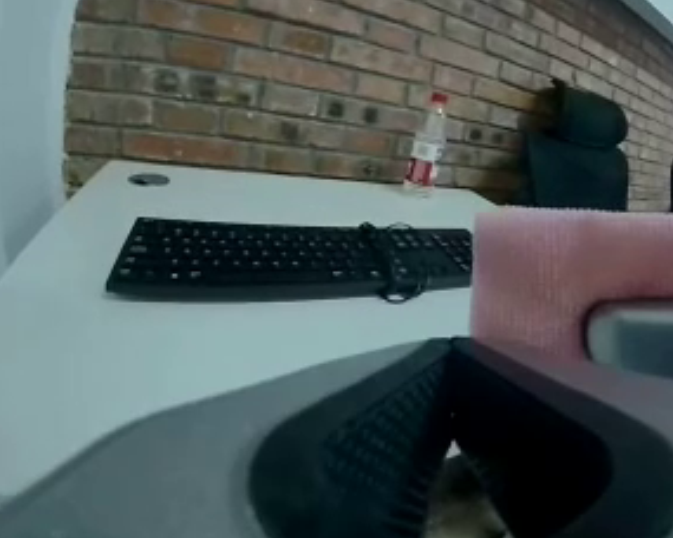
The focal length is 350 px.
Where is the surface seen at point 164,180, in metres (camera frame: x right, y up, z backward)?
(-0.292, 0.134, -0.590)

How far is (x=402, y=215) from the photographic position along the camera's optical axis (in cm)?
62.6

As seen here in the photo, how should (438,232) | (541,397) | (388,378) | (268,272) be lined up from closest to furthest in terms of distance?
(541,397) < (388,378) < (268,272) < (438,232)

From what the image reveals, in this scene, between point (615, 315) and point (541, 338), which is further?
point (541, 338)

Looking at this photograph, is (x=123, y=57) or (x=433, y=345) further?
(x=123, y=57)

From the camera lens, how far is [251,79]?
0.618 metres

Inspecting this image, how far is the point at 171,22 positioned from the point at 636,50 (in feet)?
4.533

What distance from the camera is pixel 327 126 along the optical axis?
27.43 inches

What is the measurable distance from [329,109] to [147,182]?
0.361 metres

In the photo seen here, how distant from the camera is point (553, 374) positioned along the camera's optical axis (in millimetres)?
80

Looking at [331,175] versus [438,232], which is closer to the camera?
[438,232]

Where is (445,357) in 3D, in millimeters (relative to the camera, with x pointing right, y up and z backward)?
(31, -28, -107)

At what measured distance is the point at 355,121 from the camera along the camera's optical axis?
27.77 inches

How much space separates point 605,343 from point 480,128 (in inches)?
32.42

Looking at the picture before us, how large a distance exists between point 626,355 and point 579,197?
0.858m

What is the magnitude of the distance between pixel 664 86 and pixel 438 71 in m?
1.108

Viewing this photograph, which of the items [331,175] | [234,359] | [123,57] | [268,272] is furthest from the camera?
[331,175]

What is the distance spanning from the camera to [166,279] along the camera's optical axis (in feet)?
1.125

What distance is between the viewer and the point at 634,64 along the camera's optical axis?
801mm

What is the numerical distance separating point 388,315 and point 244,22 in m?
0.567

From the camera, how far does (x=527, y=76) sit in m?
0.742

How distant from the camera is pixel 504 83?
736 millimetres

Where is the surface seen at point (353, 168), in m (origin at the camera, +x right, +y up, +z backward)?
(0.031, 0.214, -0.758)
